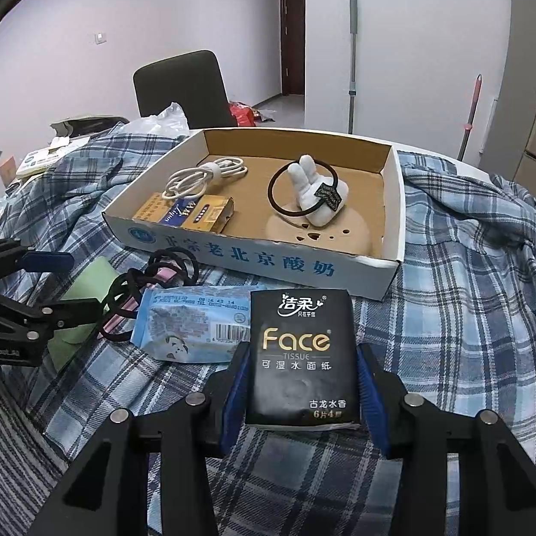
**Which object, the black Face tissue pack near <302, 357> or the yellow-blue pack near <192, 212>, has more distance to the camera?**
The yellow-blue pack.

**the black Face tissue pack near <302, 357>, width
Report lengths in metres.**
0.045 m.

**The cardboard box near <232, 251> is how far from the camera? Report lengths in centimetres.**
16.9 cm.

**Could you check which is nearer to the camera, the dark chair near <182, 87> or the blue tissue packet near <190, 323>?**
The blue tissue packet.

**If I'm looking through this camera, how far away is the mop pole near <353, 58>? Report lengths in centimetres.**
88.3 cm.

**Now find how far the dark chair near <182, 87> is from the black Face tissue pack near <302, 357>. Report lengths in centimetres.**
111.0 cm.

